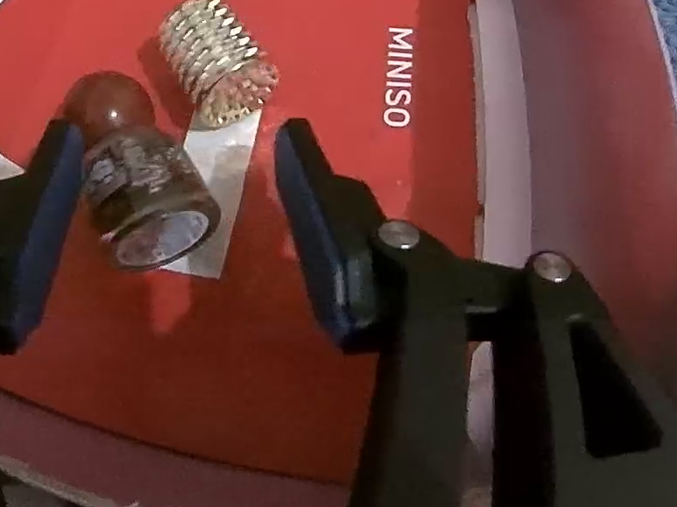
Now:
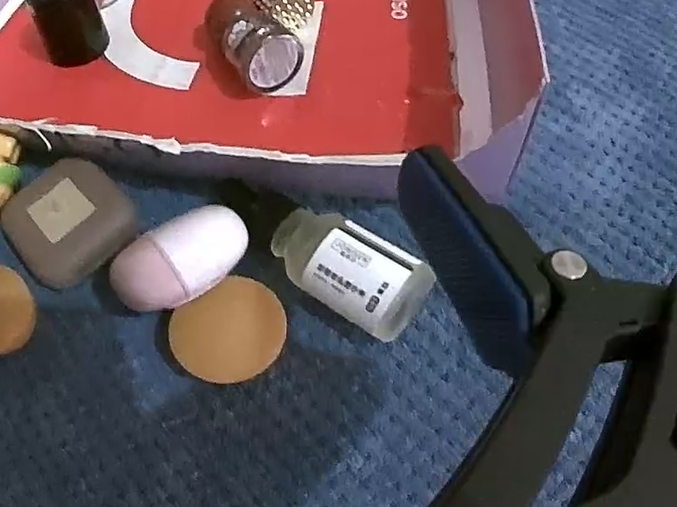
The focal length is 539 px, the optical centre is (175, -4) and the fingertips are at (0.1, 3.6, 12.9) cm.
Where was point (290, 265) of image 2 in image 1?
out of view
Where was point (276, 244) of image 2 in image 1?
out of view
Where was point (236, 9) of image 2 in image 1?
[113, 106]
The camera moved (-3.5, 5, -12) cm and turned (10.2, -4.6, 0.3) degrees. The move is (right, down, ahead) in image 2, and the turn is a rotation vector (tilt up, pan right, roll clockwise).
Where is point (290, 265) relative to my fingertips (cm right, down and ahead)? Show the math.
Same point in image 1: out of view, so can't triangulate
Depth ≈ 15.8 cm
Right of the camera ≈ 3.8 cm
Down from the camera ≈ 8.8 cm
Offset = (right, down, depth) − fingertips = (3.8, 8.8, 15.8) − (0.1, 3.6, 12.9) = (3.7, 5.2, 2.9) cm
Would the fingertips close on that exact spot? no
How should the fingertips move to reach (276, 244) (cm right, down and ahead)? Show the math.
Same point in image 1: out of view, so can't triangulate
Depth ≈ 16.5 cm
Right of the camera ≈ 3.4 cm
Down from the camera ≈ 8.3 cm
Offset = (right, down, depth) − fingertips = (3.4, 8.3, 16.5) − (0.1, 3.6, 12.9) = (3.3, 4.7, 3.6) cm
Would the fingertips close on that exact spot? no
